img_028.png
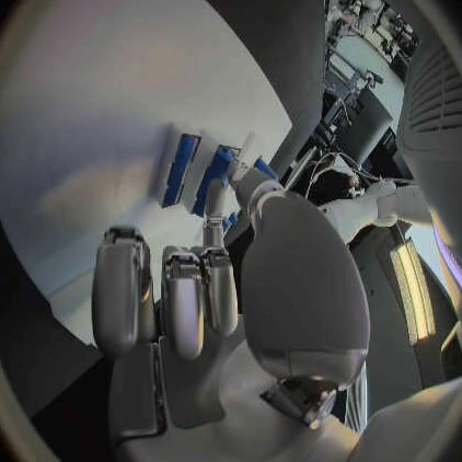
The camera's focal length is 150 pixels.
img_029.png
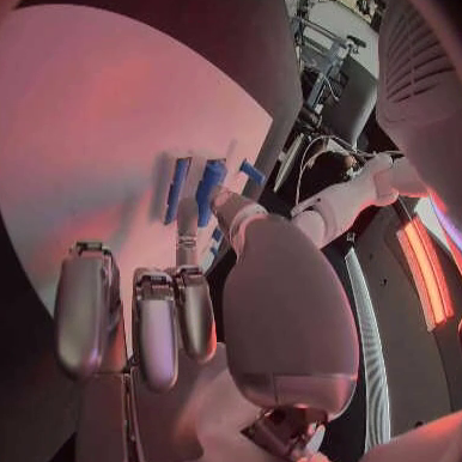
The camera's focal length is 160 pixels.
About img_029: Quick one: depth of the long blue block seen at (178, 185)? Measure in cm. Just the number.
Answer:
12.7
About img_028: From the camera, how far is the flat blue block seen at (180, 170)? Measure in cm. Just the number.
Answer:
10.5
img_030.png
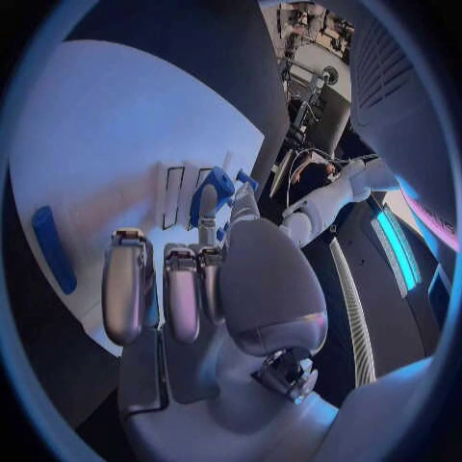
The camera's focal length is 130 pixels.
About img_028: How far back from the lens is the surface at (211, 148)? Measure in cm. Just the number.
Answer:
11.1
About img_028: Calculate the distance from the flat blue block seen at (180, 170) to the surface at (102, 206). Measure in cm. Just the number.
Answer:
6.0
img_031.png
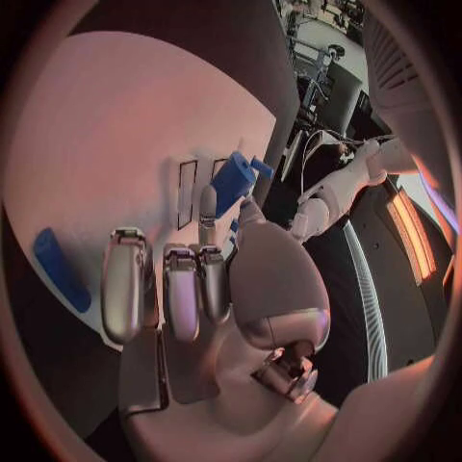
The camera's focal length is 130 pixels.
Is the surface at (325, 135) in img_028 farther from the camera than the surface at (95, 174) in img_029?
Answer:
Yes.
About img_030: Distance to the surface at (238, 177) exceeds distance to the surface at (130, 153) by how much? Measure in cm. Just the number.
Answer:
16.6
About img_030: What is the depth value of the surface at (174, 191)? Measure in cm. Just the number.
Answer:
11.6
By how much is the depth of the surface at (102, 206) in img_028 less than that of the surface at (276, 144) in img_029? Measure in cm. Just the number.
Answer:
37.4
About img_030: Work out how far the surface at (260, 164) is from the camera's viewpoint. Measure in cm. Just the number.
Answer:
37.0
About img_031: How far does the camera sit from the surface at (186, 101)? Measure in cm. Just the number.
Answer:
7.3
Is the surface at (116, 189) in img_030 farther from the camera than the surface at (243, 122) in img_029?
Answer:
No.
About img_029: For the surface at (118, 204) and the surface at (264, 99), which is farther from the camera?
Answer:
surface at (264, 99)
